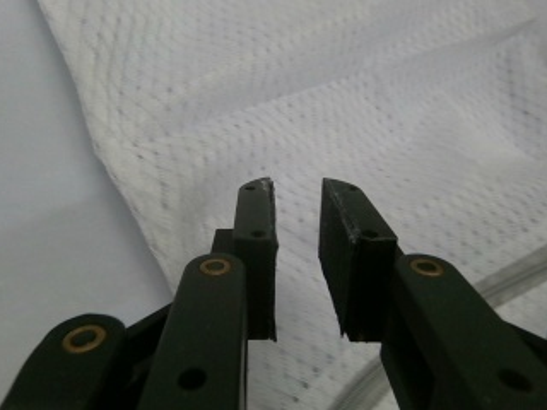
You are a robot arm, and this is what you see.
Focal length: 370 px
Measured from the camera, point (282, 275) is 132 mm away.
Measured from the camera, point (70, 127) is 130 mm away.
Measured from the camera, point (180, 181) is 124 mm away.
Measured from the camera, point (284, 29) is 177 mm away.
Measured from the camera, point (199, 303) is 62 mm away.
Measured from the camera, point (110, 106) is 135 mm away.
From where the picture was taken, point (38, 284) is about 111 mm away.
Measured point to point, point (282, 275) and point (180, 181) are 49 mm apart.
